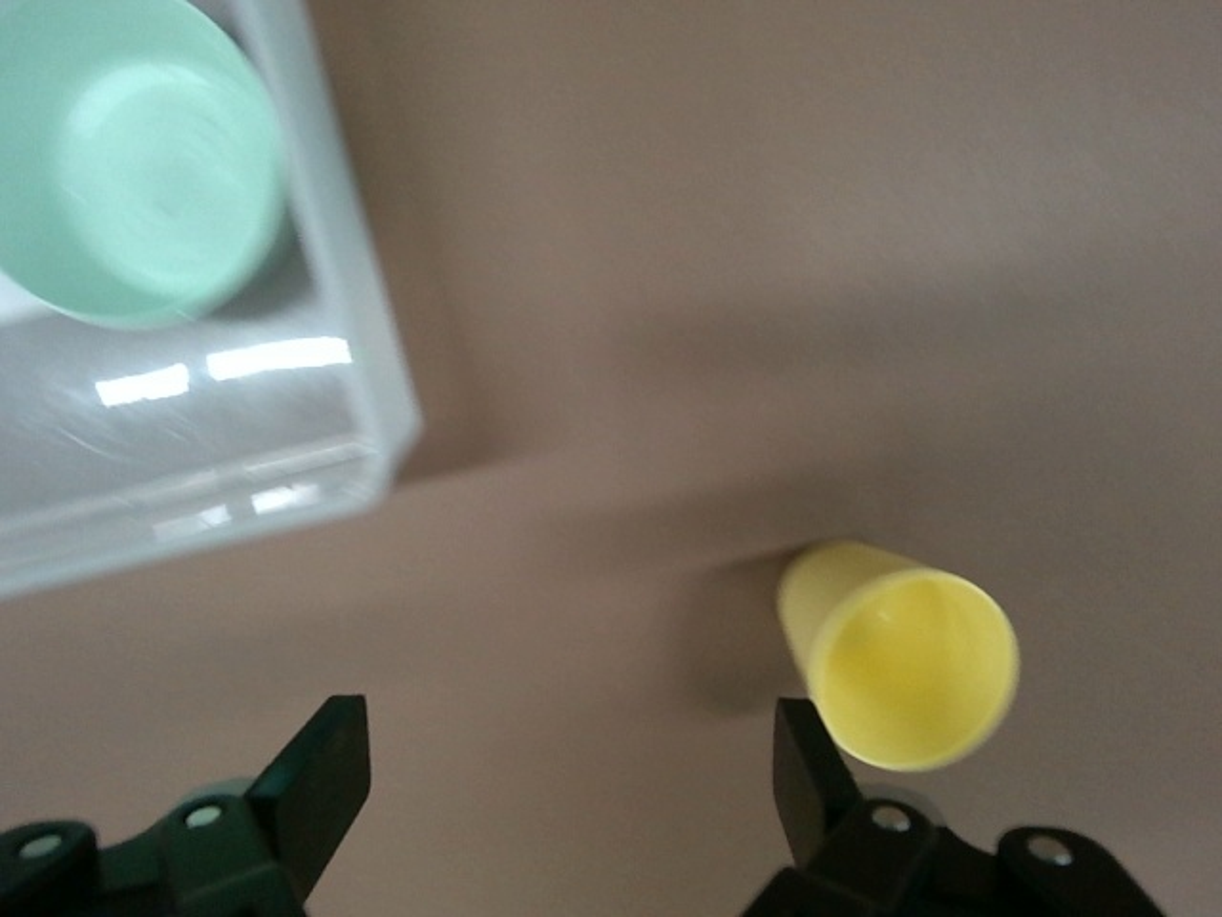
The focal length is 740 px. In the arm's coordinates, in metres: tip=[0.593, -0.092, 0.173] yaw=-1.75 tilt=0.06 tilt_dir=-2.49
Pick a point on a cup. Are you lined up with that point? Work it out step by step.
Cup: pixel (905, 650)
Spot straight below the gripper: (577, 554)
Error right in the image ~ 0.144 m
Error up in the image ~ -0.041 m
Image right, in the arm's axes = (cos(yaw), sin(yaw)) = (cos(-1.75), sin(-1.75)) = (-0.178, -0.984)
Image up, in the arm's axes = (-sin(yaw), cos(yaw)) = (0.984, -0.178)
Move = error right * image right + error up * image up = 0.144 * (-0.178, -0.984) + (-0.041) * (0.984, -0.178) = (-0.066, -0.134) m
Target = tip + move = (0.593, -0.092) + (-0.066, -0.134) = (0.527, -0.226) m
Distance to move = sqrt((-0.066)**2 + (-0.134)**2) = 0.149 m
Lined up (within 0.02 m)? 0.149 >= 0.02, so no
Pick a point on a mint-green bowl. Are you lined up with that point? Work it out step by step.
Mint-green bowl: pixel (142, 176)
Spot straight below the gripper: (577, 554)
Error right in the image ~ -0.176 m
Error up in the image ~ 0.166 m
Image right, in the arm's axes = (cos(yaw), sin(yaw)) = (cos(-1.75), sin(-1.75)) = (-0.178, -0.984)
Image up, in the arm's axes = (-sin(yaw), cos(yaw)) = (0.984, -0.178)
Move = error right * image right + error up * image up = -0.176 * (-0.178, -0.984) + 0.166 * (0.984, -0.178) = (0.195, 0.144) m
Target = tip + move = (0.593, -0.092) + (0.195, 0.144) = (0.788, 0.052) m
Distance to move = sqrt(0.195**2 + 0.144**2) = 0.242 m
Lined up (within 0.02 m)? 0.242 >= 0.02, so no
